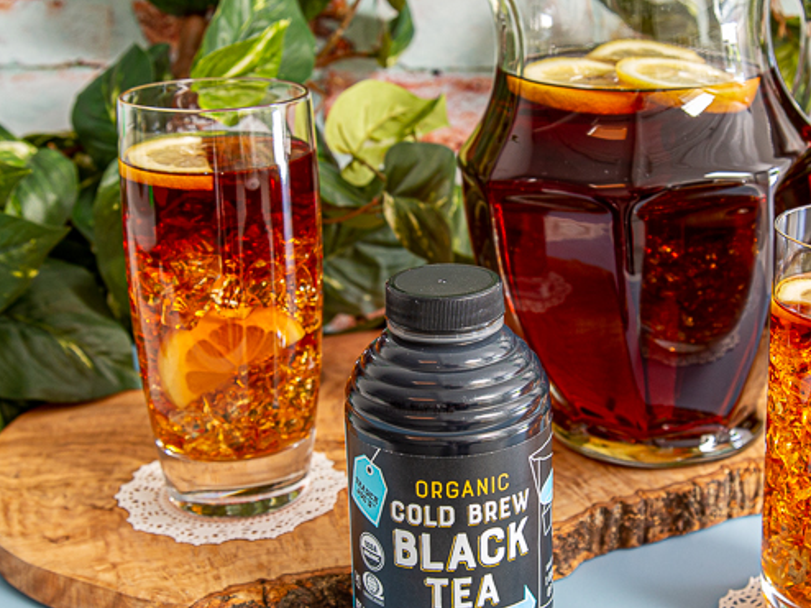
wondering how long the black bottle cap is
Report lengths in meters. A rough figure will do.
around 0.04 m
what depth is the bottle of tea concentrate at
Report lengths in meters. A rough figure will do.
Estimated at 0.61 m.
Is the black bottle cap farther from the camera than the glass pitcher, or is it the other way around?
the glass pitcher
